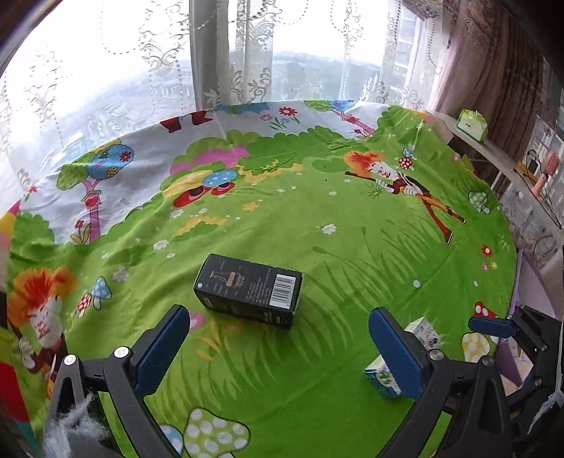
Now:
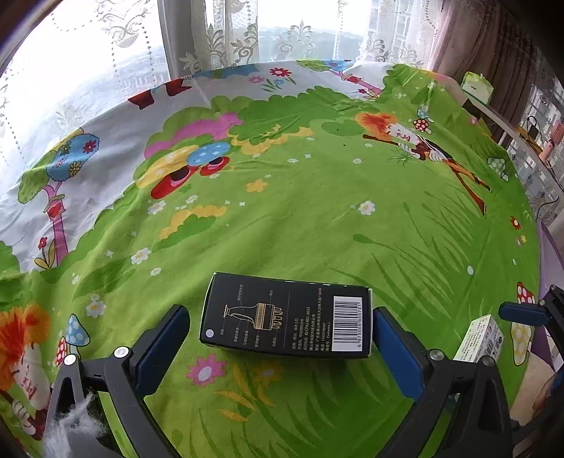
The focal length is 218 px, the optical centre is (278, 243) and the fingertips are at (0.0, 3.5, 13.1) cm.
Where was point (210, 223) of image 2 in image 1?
[213, 229]
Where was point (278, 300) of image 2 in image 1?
[243, 272]
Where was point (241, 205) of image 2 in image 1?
[237, 219]
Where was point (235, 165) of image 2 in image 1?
[237, 190]
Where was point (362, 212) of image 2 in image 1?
[324, 231]
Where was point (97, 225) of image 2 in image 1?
[127, 219]
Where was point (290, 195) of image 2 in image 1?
[272, 215]
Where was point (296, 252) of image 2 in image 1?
[268, 254]
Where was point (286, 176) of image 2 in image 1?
[273, 201]
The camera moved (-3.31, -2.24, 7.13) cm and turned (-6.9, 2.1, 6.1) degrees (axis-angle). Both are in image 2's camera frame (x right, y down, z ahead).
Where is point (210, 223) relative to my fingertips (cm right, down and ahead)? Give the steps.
In image 1: (213, 229)
Lens distortion: too large to triangulate
Depth ~ 17.8 cm
Right of the camera ~ -5.7 cm
Down from the camera ~ -1.7 cm
Offset = (right, down, depth) - fingertips = (-5.7, -1.7, 17.8) - (0.0, 3.5, 13.1) = (-5.7, -5.2, 4.7) cm
Between the fingers? no
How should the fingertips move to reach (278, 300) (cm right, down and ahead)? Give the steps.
In image 1: (243, 272)
Lens distortion: small
Corrected for the turn = (243, 272) rotated by (6.9, -2.1, -6.1) degrees = (237, 250)
Parallax in y = 250 - 300 = -50 px
Pixels from centre = 250 - 243 = 7 px
Depth = (focal length * move down - pixels from centre * move ahead) / parallax = (218 * (-2.24) - 7 * 7.13) / (-50) = (-488.32 - 49.91) / (-50) = -538.23 / (-50) = 10.8 cm
Right of the camera = (x - centre x) * depth / focal length = (278 - 278) * 10.8 / 218 = 0.0 cm
Down from the camera = (y - centre y) * depth / focal length = (300 - 243) * 10.8 / 218 = 2.8 cm
Offset = (right, down, depth) - fingertips = (0.0, 2.8, 10.8) - (0.0, 3.5, 13.1) = (0.0, -0.7, -2.3) cm
Between the fingers? maybe
